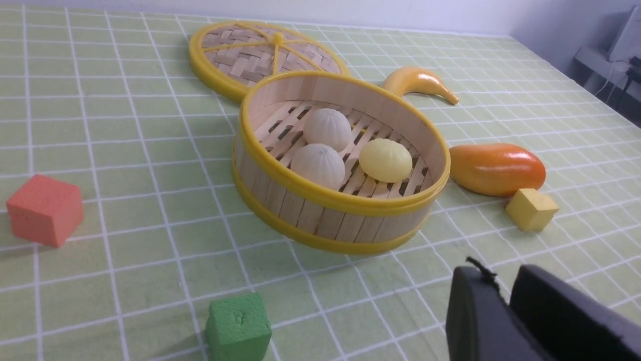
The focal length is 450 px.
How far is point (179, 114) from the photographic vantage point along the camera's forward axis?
494 millimetres

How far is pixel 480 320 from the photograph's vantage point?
9.2cm

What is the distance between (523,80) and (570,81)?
15.6cm

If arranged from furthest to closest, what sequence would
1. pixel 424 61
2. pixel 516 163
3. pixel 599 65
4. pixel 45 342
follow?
1. pixel 599 65
2. pixel 424 61
3. pixel 516 163
4. pixel 45 342

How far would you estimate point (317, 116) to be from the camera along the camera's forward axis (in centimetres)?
45.8

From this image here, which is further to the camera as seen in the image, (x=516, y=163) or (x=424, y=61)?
(x=424, y=61)

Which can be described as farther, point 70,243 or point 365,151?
point 365,151

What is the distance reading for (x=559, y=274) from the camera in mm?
474

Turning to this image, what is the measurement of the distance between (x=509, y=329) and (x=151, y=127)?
1.449 ft

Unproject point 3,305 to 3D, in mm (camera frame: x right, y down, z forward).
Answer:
(-208, 77, 295)

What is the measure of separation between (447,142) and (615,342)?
0.552 meters

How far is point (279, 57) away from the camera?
23.06 inches

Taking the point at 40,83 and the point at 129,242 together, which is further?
the point at 40,83

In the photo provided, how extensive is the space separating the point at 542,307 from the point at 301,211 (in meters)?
0.295

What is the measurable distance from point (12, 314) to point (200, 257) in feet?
0.420

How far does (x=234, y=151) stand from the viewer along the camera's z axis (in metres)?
0.448

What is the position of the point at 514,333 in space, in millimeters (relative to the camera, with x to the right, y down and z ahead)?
(37, 29, 88)

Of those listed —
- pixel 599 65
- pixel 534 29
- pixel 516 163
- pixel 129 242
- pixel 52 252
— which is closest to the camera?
pixel 52 252

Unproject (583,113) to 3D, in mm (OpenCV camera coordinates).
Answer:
(481, -134, 839)

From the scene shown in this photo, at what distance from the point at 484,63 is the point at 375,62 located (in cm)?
27.7

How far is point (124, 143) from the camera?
1.436 feet

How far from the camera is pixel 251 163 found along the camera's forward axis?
0.401m

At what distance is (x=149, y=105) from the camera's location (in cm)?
49.0
